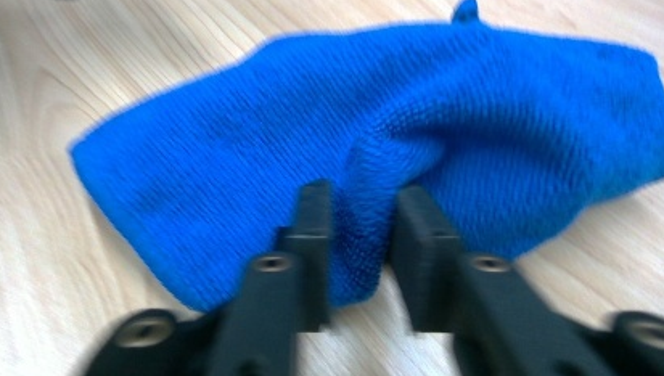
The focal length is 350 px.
The real-world distance between pixel x=139, y=137 and the cloth at x=375, y=130 is approximately 85 mm.
The distance from the camera to pixel x=90, y=100 is 167 mm.
From the lens, pixel x=139, y=137 is about 123 mm away.
Of the two, pixel x=452, y=249 and the cloth at x=375, y=130, the one nearest the camera is pixel x=452, y=249.
Seen from the camera, pixel x=131, y=222 lies at a depth of 114 mm.
From where the picture was taken, pixel x=396, y=179 is about 93 mm away.
Between pixel x=114, y=90 and pixel x=298, y=49, the lens is nearest to pixel x=298, y=49.
